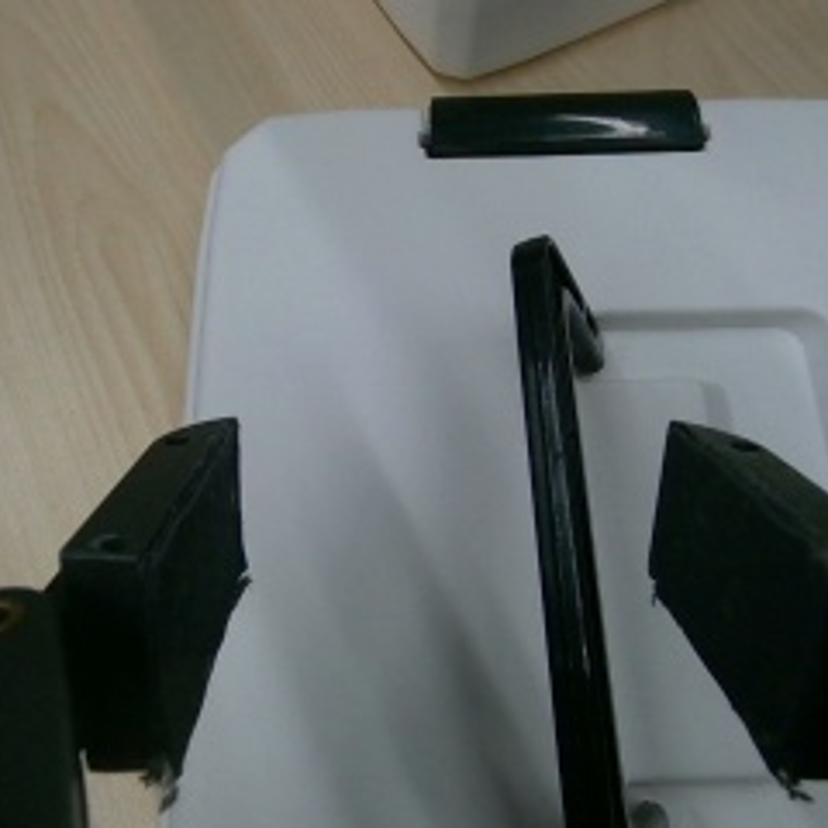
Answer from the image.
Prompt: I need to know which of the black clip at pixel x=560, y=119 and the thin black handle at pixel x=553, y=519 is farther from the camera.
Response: black clip

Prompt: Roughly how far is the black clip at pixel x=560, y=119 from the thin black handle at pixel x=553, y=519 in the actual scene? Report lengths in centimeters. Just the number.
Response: 11

